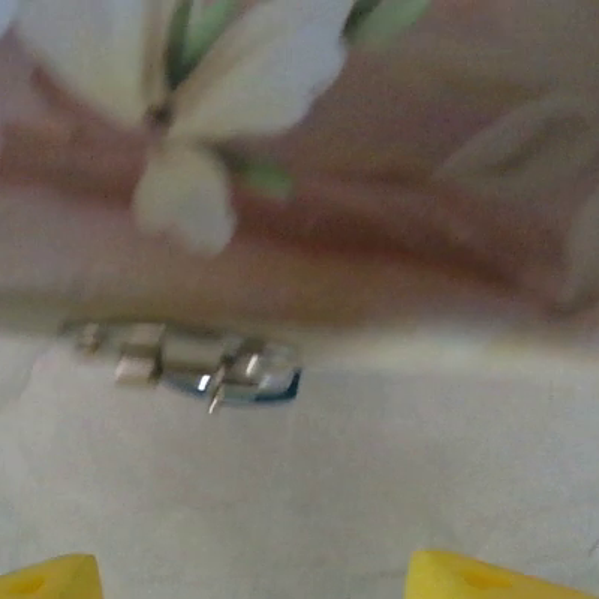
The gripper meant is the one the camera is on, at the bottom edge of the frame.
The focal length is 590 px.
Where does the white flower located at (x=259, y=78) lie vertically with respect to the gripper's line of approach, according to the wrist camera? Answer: up 0.072 m
